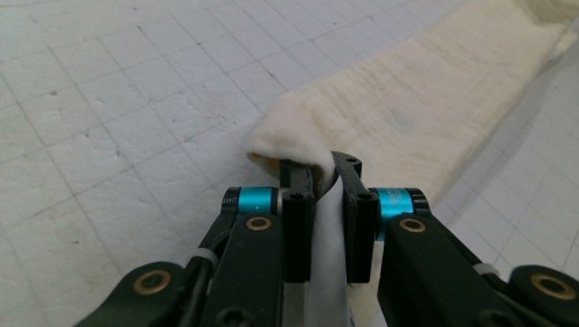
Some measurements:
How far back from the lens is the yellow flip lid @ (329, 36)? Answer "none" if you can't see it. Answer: none
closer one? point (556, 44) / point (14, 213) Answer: Point (14, 213)
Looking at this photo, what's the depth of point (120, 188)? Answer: About 4 inches
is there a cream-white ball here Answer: No
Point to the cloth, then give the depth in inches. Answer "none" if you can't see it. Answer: (417, 116), 6 inches
